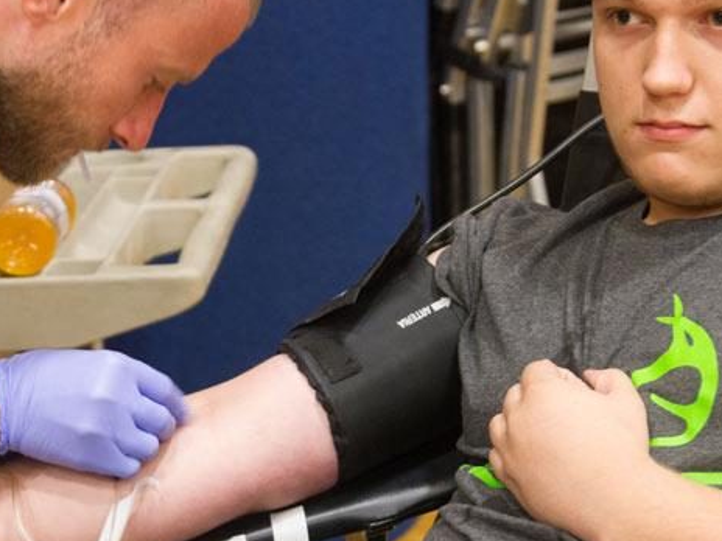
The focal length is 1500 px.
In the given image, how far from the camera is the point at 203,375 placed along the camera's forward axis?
8.94 ft

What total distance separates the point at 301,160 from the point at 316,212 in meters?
0.10

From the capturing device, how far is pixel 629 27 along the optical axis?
1.32 m

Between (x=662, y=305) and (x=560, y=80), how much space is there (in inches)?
69.3

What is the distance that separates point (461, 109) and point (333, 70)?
0.48 metres

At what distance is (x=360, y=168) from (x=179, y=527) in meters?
1.39

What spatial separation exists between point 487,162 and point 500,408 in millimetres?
1609

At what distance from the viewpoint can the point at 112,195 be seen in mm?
1955

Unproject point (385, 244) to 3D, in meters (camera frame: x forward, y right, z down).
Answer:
(2.68, 0.04, -0.05)

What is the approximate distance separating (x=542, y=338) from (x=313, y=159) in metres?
1.33

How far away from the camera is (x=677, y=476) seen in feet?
3.84

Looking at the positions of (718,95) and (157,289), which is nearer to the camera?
(718,95)

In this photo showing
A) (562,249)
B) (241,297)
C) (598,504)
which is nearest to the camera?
(598,504)

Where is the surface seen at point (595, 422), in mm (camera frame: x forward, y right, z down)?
(1213, 188, 122)

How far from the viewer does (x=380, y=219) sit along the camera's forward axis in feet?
8.77

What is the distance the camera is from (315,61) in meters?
2.59

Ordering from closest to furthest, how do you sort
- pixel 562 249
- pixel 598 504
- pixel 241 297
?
pixel 598 504
pixel 562 249
pixel 241 297

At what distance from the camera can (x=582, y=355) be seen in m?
1.33

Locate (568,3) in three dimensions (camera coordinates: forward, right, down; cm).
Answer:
(307, 42, -54)

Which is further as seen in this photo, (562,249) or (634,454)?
(562,249)

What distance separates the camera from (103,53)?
131 centimetres

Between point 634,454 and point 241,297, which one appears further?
point 241,297

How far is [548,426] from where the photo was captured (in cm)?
122
